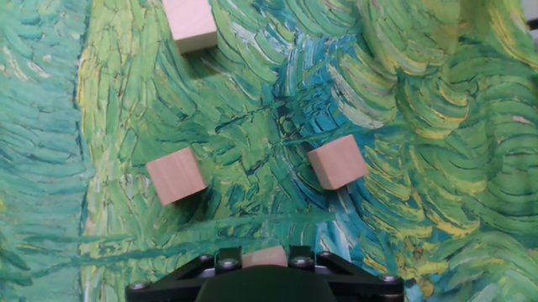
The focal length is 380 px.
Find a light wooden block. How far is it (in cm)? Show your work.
Position in the image: (189, 15)
Opposite edges: (170, 28), (212, 16)
Apparent span = sqrt((212 - 170)^2 + (28 - 16)^2) = 44 px
True span ≈ 2.9 cm
Depth = focal length * true span / apparent span = 380 * 2.9 / 44 = 25.0 cm
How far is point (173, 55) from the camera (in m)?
0.285
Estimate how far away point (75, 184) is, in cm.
27.0
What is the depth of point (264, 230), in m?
0.283
